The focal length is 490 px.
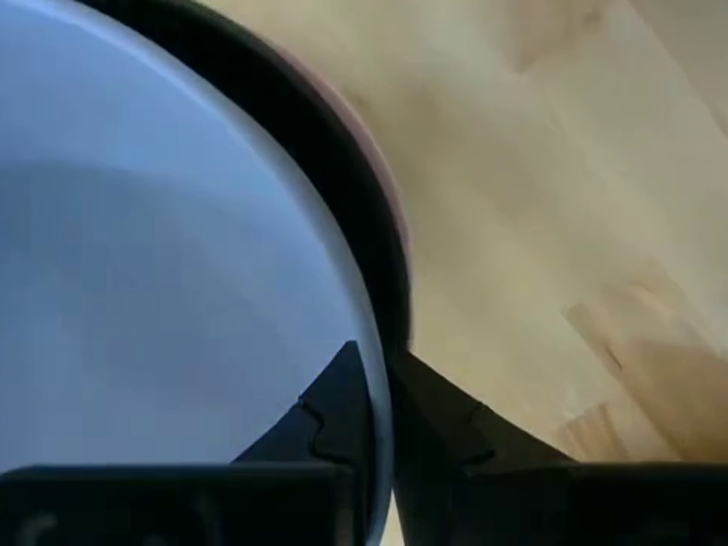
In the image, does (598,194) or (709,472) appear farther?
(598,194)

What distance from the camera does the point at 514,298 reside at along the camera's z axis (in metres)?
0.224

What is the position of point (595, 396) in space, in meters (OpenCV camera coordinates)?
(0.107, 0.057, 0.234)

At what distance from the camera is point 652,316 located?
220mm

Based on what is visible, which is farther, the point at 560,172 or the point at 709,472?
the point at 560,172

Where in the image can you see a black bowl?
(340, 144)

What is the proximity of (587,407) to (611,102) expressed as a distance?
13.5 centimetres

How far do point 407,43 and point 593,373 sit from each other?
6.55 inches

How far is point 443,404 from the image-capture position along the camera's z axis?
75 millimetres

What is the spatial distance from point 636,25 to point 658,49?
12mm

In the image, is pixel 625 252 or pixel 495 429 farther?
pixel 625 252

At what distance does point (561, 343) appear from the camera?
228 millimetres

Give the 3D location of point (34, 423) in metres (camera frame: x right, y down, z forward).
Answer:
(-0.091, 0.042, 0.128)

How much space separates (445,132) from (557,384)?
127mm

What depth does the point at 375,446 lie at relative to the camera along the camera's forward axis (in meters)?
0.083

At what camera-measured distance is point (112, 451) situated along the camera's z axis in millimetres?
128

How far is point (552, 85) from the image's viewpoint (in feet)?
0.643

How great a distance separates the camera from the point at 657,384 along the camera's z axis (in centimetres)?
23.0
